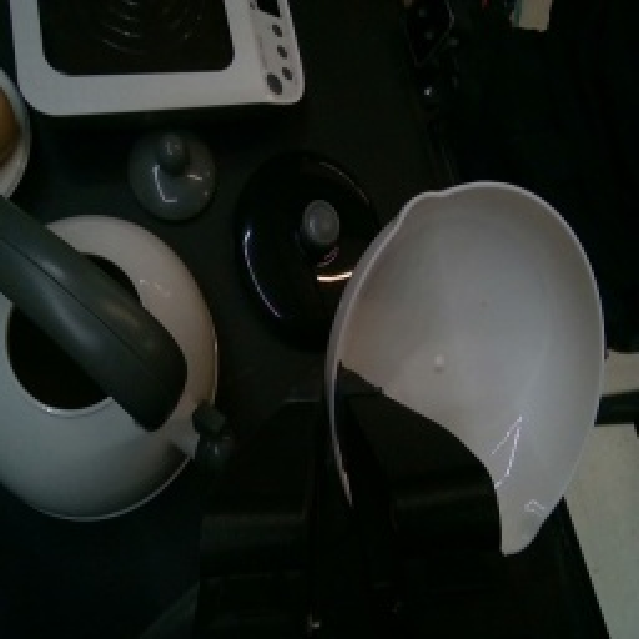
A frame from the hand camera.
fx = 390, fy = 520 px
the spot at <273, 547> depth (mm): 70
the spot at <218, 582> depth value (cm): 6.9
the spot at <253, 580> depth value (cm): 7.0
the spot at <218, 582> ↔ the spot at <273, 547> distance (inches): 0.4
